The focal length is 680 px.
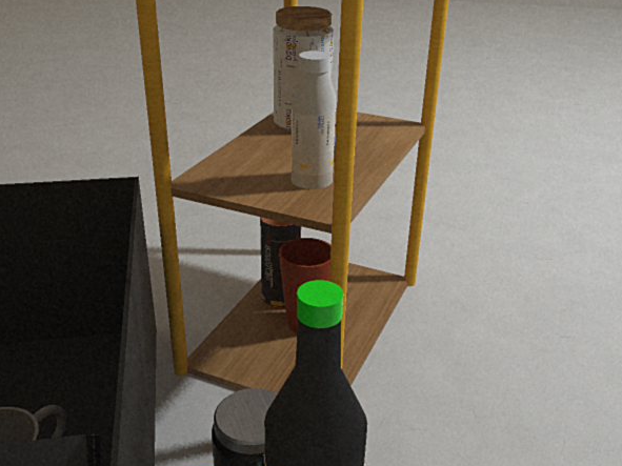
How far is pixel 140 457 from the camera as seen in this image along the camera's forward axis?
0.561 meters

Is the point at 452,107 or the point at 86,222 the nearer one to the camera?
the point at 86,222

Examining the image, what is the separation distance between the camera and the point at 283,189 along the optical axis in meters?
0.697

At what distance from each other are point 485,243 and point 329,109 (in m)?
0.529

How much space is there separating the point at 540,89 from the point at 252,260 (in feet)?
3.717

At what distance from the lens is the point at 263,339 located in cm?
86.1

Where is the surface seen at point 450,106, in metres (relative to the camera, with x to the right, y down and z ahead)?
(0.347, -0.313, 1.685)

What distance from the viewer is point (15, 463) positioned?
0.454 meters

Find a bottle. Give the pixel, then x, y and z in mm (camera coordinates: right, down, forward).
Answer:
(313, 122), at (2, -108, 664)

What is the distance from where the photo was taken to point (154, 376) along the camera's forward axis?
78.3cm

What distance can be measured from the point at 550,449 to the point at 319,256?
351 mm

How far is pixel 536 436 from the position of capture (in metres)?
0.740

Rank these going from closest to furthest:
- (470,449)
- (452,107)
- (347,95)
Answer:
1. (347,95)
2. (470,449)
3. (452,107)

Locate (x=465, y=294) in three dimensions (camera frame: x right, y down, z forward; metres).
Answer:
(0.222, 0.088, 0.975)

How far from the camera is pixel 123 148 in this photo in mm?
1408

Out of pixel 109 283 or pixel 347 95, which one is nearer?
pixel 347 95

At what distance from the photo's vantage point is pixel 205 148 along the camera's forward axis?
4.652ft

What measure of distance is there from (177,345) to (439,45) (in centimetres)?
47.2
